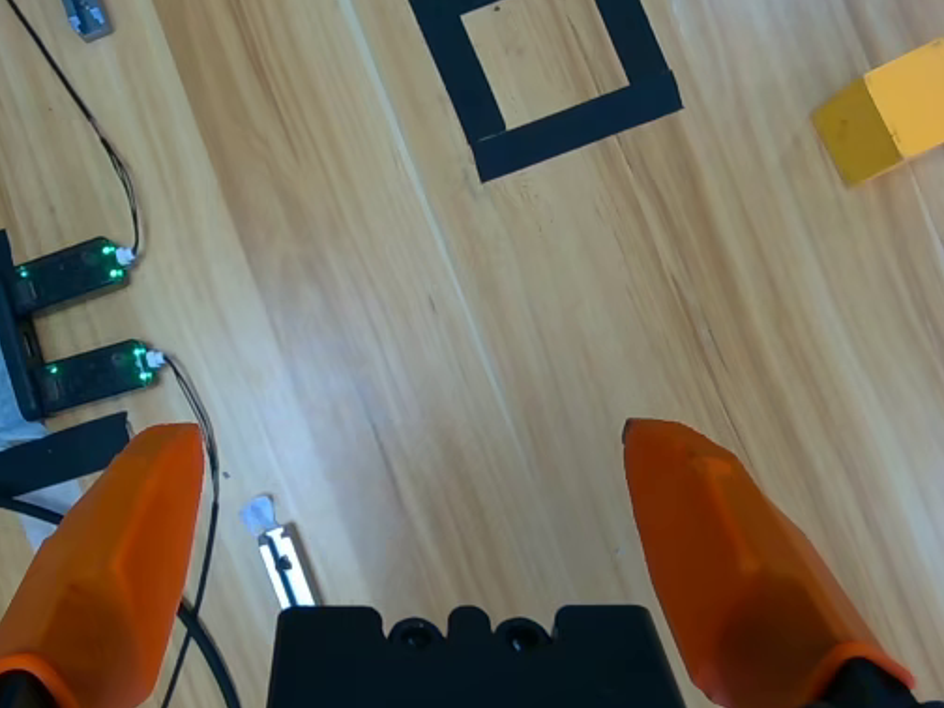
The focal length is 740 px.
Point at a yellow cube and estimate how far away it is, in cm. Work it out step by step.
Position in the image: (913, 103)
Endpoints: (876, 70), (918, 154)
Size in the image = sqrt((918 - 876)^2 + (154 - 70)^2) = 94 px
Real size: about 3.9 cm
Depth = focal length * real size / size in the image = 740 * 3.9 / 94 = 30.7 cm
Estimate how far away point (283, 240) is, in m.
0.356
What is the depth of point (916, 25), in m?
0.342
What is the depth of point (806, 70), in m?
0.345
